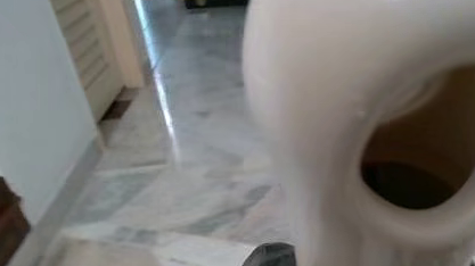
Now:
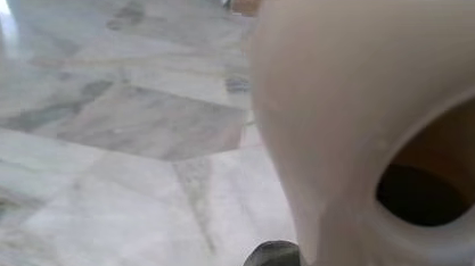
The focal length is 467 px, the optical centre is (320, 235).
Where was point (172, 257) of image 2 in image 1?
out of view
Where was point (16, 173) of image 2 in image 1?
out of view
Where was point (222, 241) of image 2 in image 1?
out of view
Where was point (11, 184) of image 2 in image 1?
out of view
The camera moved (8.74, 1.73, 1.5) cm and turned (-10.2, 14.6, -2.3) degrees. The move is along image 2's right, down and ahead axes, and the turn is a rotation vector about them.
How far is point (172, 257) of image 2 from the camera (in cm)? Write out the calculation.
Match in image 1: out of view, so can't triangulate
Depth by eye ≈ 97.0 cm
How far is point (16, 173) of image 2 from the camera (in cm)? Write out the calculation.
Match in image 1: out of view, so can't triangulate
Depth by eye ≈ 105.0 cm
